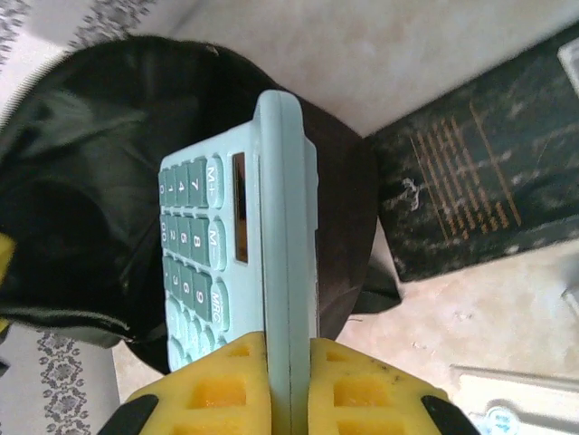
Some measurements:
- line length the spot at x=34, y=179 to the dark book at x=470, y=190: 12.6 inches
- distance camera to the spot at x=50, y=406: 25.8 inches
- 3D dist the spot at x=496, y=355 to the pale blue calculator at x=271, y=227: 11.8 inches
- 3D distance between the spot at x=48, y=357 and the spot at x=416, y=306: 27.7 inches
- distance the spot at x=547, y=101 to the spot at x=290, y=120: 10.6 inches
- foreground pick, the dark book at x=470, y=190 vs the pale blue calculator at x=271, y=227: the pale blue calculator
- depth at the spot at x=34, y=179: 9.3 inches
